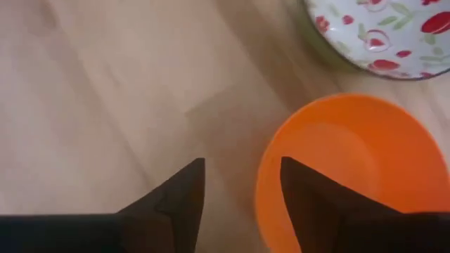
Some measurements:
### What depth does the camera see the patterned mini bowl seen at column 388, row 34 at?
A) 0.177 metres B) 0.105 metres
A

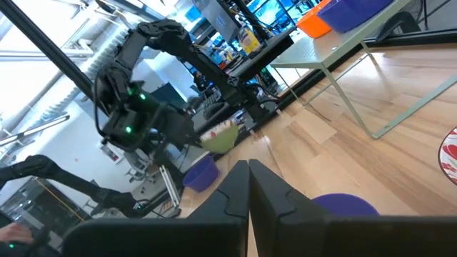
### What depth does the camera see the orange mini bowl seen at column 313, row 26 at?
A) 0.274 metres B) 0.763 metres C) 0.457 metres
C

